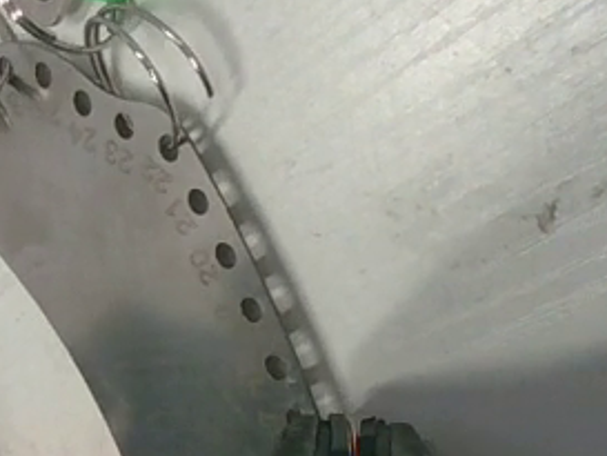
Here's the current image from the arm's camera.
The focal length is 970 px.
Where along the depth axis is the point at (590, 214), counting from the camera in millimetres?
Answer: 123 mm
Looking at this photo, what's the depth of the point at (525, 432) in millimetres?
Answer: 137 mm
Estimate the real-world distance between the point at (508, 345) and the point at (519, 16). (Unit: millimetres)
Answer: 45 mm
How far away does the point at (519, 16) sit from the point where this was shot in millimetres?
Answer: 122 mm
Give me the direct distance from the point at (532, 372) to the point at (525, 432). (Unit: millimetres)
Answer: 10 mm
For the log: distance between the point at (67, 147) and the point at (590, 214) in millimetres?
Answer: 91 mm
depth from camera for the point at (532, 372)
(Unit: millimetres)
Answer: 134 mm
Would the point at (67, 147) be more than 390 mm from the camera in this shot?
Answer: No
